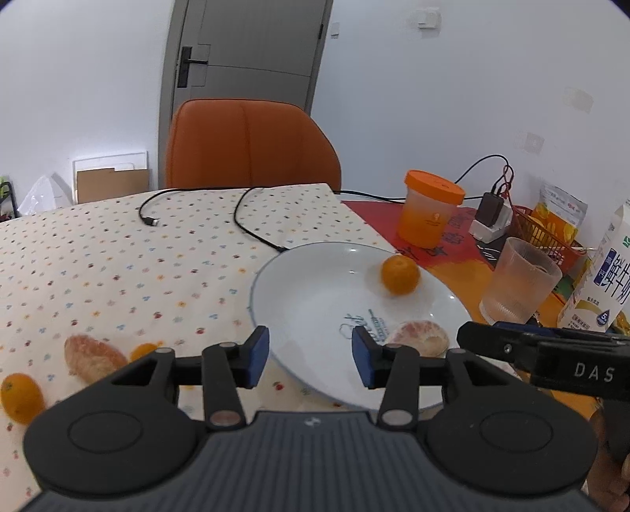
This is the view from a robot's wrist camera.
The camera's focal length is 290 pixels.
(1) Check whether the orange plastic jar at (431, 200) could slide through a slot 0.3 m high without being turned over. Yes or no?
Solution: Yes.
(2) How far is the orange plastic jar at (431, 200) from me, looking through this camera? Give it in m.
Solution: 0.410 m.
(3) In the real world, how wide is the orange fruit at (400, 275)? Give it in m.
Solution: 0.043 m.
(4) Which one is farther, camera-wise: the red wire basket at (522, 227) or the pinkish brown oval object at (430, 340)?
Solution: The red wire basket.
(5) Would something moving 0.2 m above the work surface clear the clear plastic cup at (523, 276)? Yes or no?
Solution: Yes.
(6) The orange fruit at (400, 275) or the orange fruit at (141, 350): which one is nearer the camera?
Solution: The orange fruit at (141, 350).
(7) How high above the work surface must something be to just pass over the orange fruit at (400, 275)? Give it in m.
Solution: 0.051 m.
